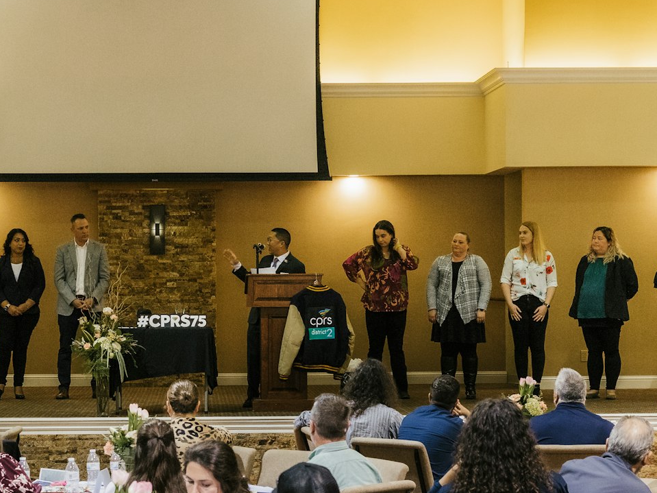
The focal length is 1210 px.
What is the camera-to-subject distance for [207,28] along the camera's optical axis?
12773 millimetres

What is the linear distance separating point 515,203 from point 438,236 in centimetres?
97

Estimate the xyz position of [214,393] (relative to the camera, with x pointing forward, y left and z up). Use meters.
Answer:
(12.23, 1.16, -1.49)

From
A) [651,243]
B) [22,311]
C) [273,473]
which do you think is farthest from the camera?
[651,243]

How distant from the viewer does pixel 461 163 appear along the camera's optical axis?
44.1 feet

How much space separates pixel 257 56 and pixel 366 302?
10.1 ft

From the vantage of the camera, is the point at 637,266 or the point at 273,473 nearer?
the point at 273,473

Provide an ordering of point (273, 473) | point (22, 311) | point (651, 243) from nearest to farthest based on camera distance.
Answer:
1. point (273, 473)
2. point (22, 311)
3. point (651, 243)

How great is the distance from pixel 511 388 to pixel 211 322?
329cm

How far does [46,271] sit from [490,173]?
504 centimetres

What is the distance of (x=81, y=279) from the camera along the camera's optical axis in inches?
441

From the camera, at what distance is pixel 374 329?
11611 millimetres

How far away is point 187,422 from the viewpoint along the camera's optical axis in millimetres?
5592

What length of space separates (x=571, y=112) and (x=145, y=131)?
4.41 metres

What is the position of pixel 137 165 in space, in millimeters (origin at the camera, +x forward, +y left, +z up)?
(12703, 2014, 852)

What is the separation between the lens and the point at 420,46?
44.9ft

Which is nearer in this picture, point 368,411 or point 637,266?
point 368,411

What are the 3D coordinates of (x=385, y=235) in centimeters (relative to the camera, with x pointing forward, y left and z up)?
(1131, -52, 10)

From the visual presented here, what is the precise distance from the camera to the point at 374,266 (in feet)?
37.3

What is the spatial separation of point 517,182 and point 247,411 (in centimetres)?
463

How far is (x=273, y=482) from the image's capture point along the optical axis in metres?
6.26

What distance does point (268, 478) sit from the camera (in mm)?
6331
